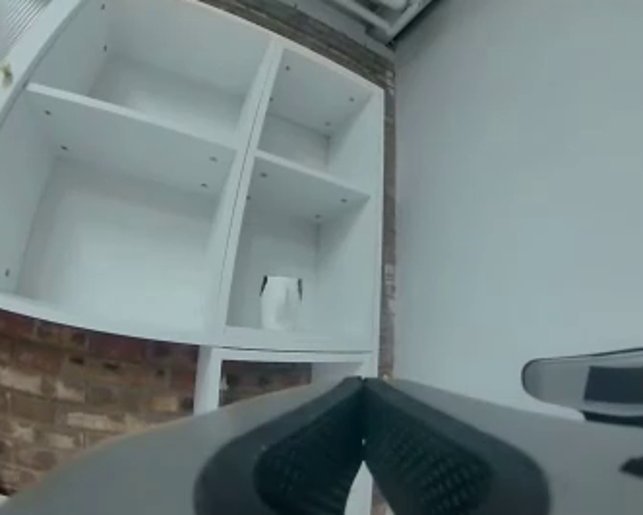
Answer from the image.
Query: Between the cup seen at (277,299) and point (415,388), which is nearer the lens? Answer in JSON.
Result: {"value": "point (415,388)"}
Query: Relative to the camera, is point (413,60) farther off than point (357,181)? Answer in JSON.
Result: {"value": true}
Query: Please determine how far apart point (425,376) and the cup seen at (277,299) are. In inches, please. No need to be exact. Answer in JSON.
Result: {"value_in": 23}
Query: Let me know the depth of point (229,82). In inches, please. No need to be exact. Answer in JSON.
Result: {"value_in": 28}
